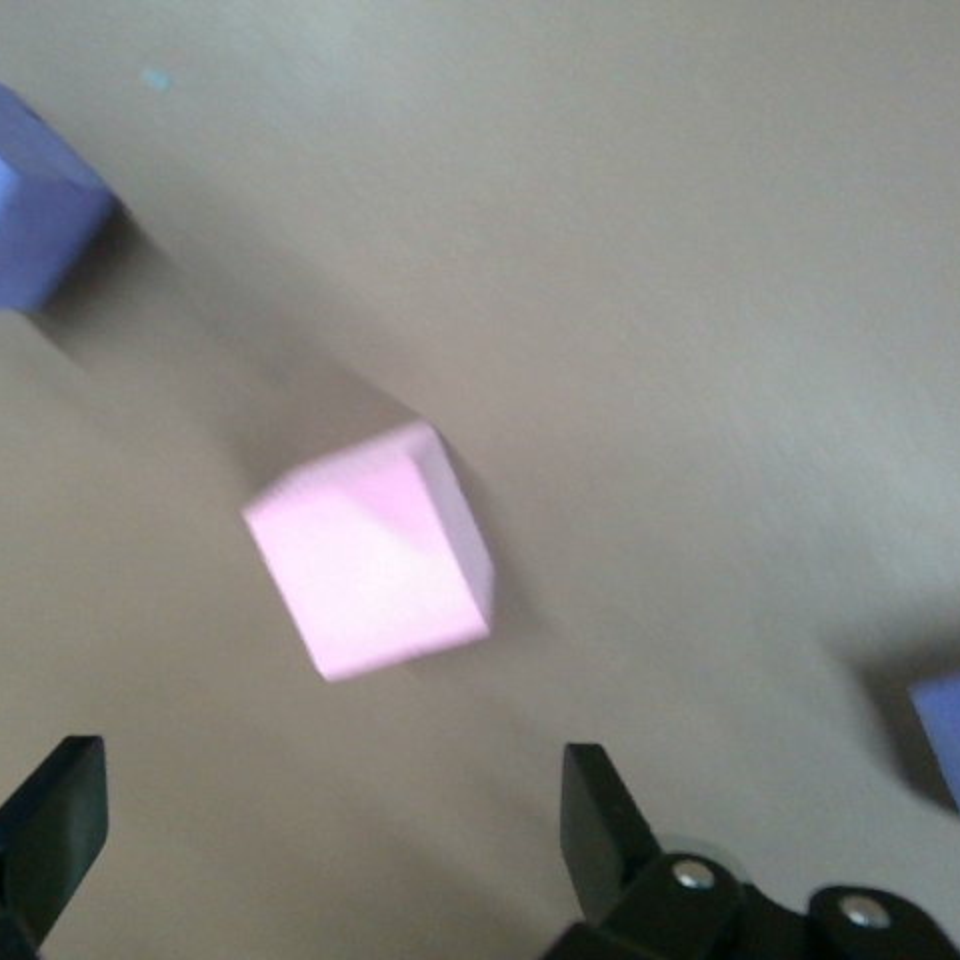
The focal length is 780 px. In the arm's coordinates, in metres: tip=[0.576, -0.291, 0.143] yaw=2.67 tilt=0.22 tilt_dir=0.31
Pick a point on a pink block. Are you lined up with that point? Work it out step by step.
Pink block: at (367, 535)
Spot straight below the gripper: (393, 622)
Gap right in the image: about -0.008 m
Gap up in the image: about 0.027 m
Image right, in the arm's axes = (cos(yaw), sin(yaw)) = (cos(2.67), sin(2.67)) = (-0.891, 0.454)
Image up, in the arm's axes = (-sin(yaw), cos(yaw)) = (-0.454, -0.891)
Move = gap right * image right + gap up * image up = -0.008 * (-0.891, 0.454) + 0.027 * (-0.454, -0.891) = (-0.005, -0.028) m
Target = tip + move = (0.576, -0.291) + (-0.005, -0.028) = (0.571, -0.319) m
Distance to move = sqrt((-0.005)^2 + (-0.028)^2) = 0.028 m
Lined up (within 0.02 m)? 0.028 >= 0.02, so no
